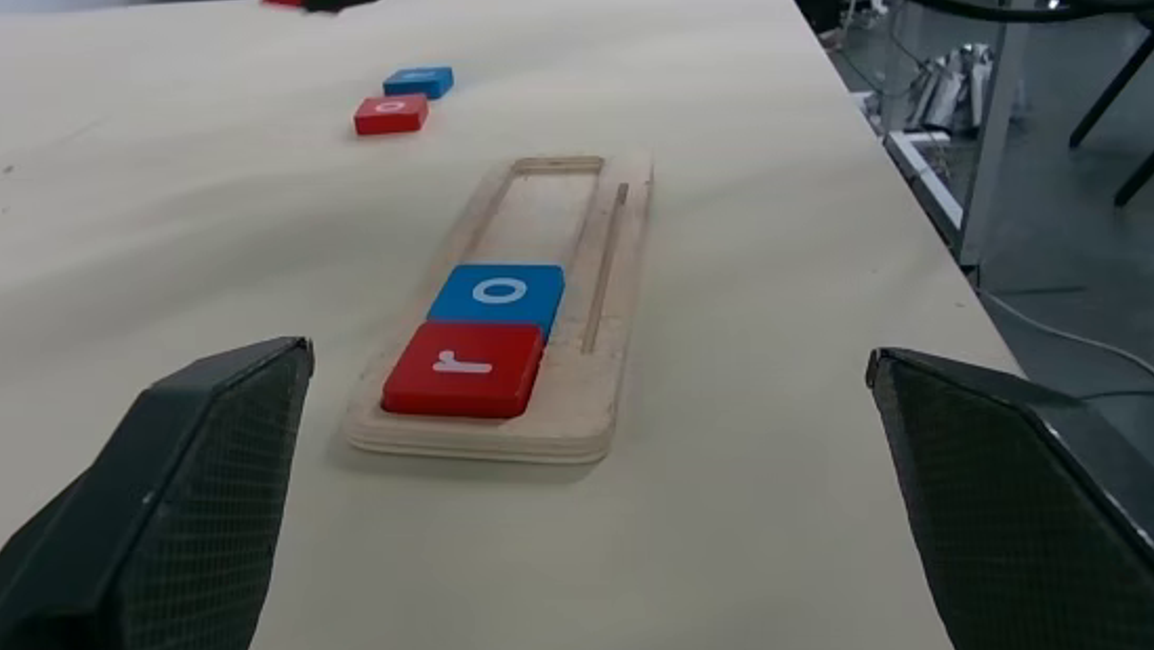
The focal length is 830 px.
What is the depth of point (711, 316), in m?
0.233
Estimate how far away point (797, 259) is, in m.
0.259
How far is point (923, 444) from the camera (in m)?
0.091
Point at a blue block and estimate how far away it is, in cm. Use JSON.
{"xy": [419, 78], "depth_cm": 45.9}
